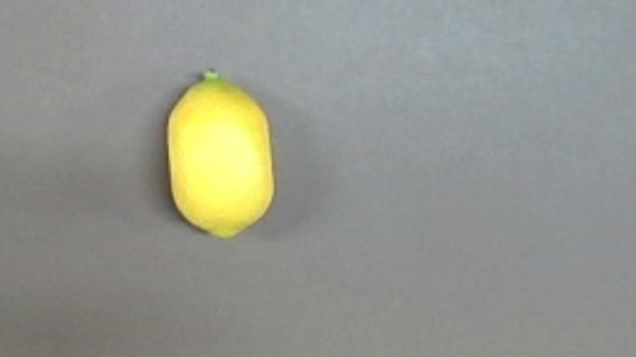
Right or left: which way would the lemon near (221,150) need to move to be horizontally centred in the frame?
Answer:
Right.
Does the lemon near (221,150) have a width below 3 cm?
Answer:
No.
